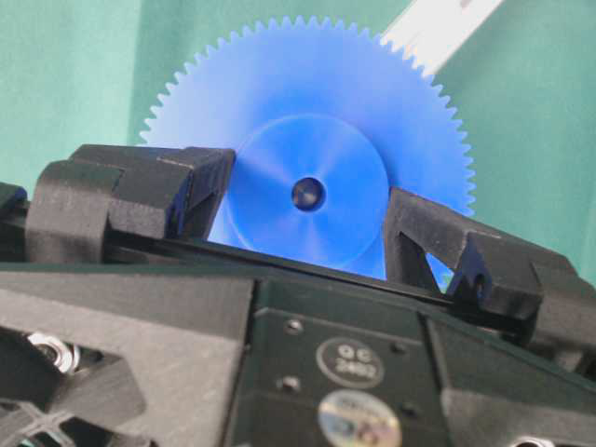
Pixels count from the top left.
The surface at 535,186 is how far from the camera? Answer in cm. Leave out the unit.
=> 28.1
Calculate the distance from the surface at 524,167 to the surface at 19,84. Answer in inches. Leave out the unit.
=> 9.2
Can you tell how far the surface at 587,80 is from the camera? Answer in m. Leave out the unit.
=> 0.275
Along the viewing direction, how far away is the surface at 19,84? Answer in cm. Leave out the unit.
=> 27.0
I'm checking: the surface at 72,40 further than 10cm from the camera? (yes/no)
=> Yes
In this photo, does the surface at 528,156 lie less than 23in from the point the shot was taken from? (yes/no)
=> Yes
